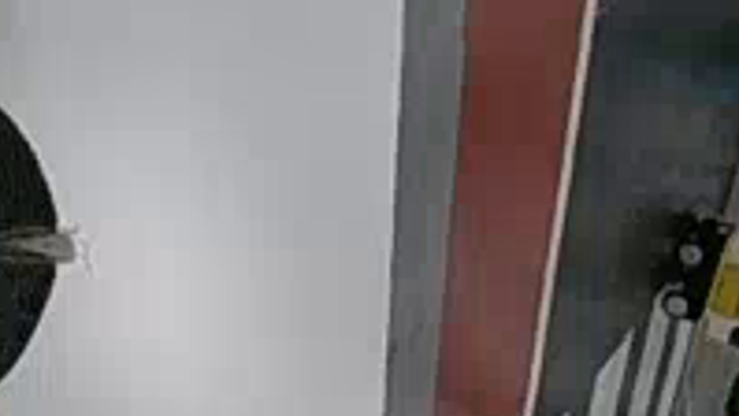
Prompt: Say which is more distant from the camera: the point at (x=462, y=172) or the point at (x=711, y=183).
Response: Looks like the point at (x=711, y=183).

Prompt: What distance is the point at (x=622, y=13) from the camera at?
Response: Its depth is about 3.21 m.

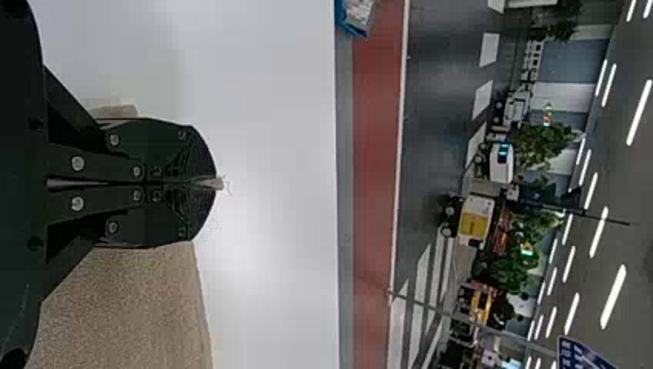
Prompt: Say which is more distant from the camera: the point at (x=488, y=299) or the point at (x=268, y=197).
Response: Looks like the point at (x=488, y=299).

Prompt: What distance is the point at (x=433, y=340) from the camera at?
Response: Its depth is about 6.95 m.

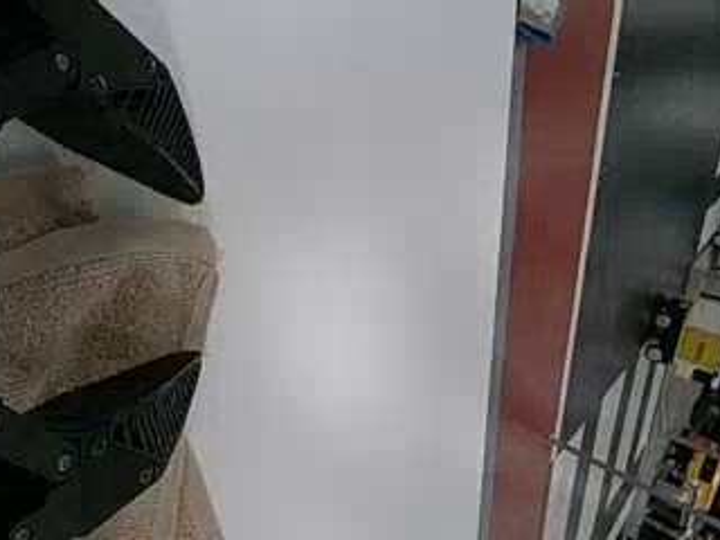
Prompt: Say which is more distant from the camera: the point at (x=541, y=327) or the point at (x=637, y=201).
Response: Looks like the point at (x=637, y=201).

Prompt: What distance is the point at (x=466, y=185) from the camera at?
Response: Its depth is about 0.34 m.

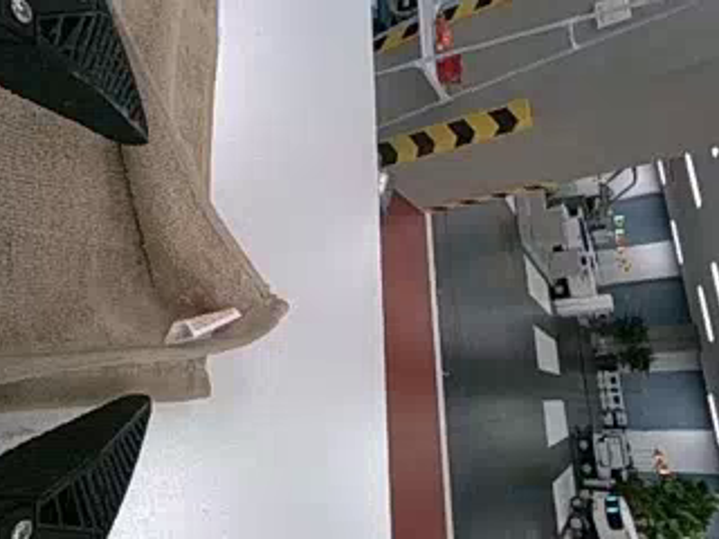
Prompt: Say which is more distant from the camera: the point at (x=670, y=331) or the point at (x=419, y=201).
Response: Looks like the point at (x=670, y=331).

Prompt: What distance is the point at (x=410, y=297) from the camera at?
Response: Its depth is about 2.81 m.

